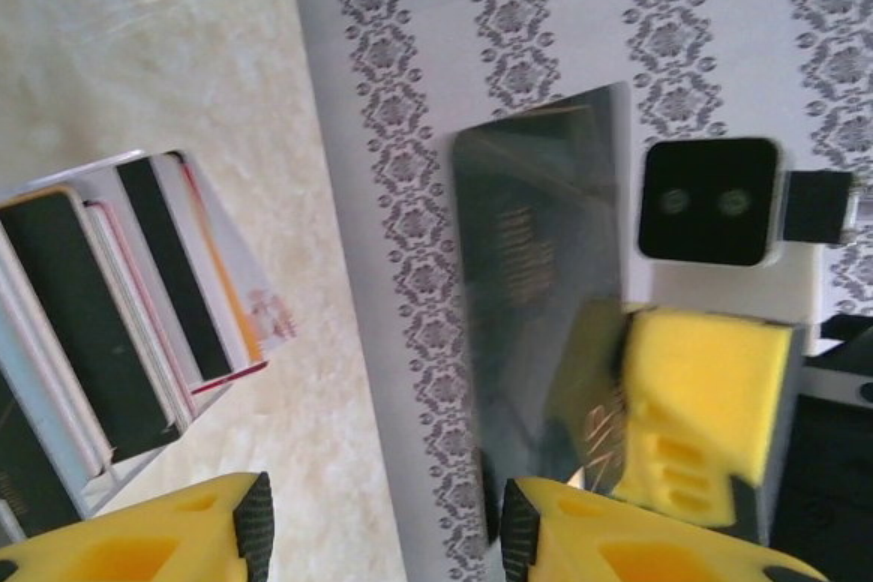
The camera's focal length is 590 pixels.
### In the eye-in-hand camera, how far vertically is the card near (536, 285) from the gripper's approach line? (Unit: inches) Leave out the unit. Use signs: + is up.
1.2

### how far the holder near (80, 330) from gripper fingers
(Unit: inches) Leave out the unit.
5.2

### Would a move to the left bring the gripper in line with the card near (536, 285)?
no

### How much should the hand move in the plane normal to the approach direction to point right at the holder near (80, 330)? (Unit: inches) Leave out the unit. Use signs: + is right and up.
-3.8, -0.8

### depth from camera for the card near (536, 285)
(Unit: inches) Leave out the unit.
3.6

